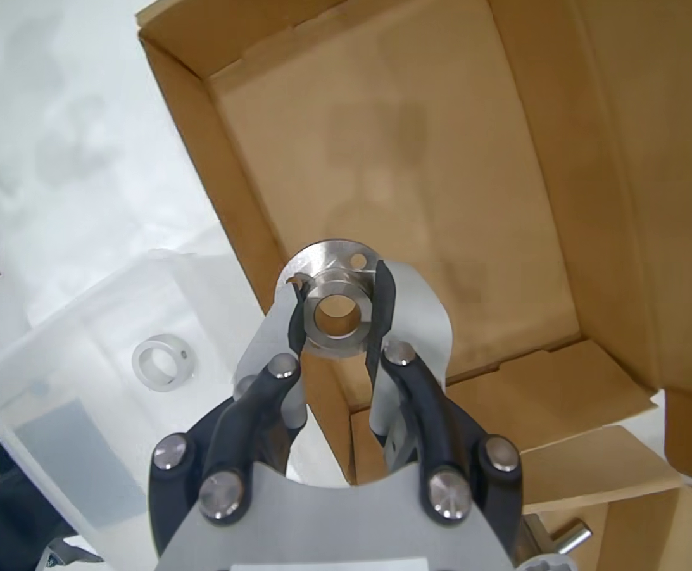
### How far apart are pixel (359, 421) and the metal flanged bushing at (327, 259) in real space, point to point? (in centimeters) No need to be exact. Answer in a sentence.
Going straight from pixel (359, 421) to the metal flanged bushing at (327, 259) covers 19 centimeters.

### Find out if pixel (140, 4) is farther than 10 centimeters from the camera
yes

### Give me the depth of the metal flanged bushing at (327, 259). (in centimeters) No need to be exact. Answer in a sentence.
The metal flanged bushing at (327, 259) is at a depth of 13 centimeters.

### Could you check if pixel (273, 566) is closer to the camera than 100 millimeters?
yes

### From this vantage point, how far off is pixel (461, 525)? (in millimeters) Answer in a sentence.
In this image, the depth of pixel (461, 525) is roughly 54 millimeters.

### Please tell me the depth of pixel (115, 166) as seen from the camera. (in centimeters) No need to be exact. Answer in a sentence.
The range from the camera to pixel (115, 166) is 24 centimeters.

